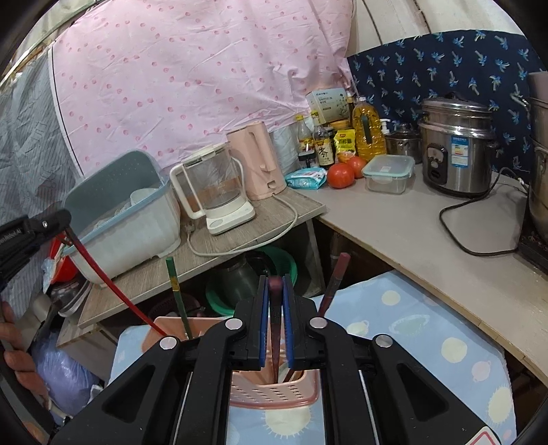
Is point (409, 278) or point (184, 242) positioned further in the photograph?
point (184, 242)

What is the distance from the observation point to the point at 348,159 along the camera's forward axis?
0.688m

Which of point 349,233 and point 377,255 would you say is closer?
point 377,255

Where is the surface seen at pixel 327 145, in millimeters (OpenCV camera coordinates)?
(207, -342, 791)

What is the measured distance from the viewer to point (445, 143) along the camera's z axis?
0.370m

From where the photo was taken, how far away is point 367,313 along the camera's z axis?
1.031ft

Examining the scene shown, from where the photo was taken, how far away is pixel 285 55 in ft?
2.265

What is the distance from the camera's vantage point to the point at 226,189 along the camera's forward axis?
1.884 ft

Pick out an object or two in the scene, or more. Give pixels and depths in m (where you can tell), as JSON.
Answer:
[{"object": "maroon chopstick", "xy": [275, 329]}, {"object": "blue cloth", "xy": [427, 342], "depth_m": 0.222}]

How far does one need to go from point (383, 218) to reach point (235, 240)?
364 mm

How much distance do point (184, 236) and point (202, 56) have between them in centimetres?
66.9

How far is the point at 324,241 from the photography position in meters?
0.768

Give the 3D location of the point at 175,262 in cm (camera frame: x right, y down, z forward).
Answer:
(-26.2, 8.5, 50.8)

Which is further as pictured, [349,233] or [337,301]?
[349,233]

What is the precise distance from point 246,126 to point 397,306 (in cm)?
59.2

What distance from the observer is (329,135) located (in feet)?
2.677

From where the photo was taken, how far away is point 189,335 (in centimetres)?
21.9

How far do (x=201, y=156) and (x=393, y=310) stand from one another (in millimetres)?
545
